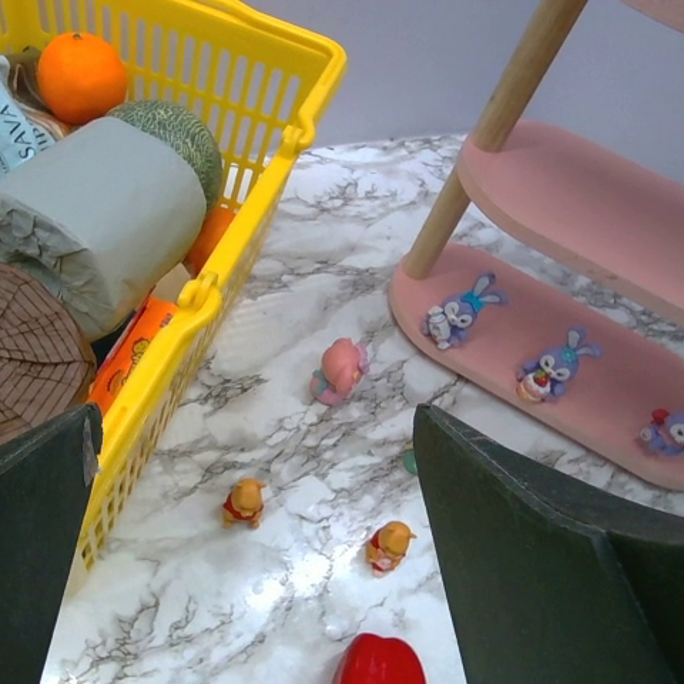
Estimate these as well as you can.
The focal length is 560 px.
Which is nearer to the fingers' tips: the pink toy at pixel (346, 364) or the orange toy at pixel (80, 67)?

I'd say the pink toy.

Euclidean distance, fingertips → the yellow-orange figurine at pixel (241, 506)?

About 29 cm straight-line.

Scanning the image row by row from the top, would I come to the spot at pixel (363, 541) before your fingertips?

No.

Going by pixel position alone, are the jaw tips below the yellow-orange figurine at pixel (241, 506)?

No.

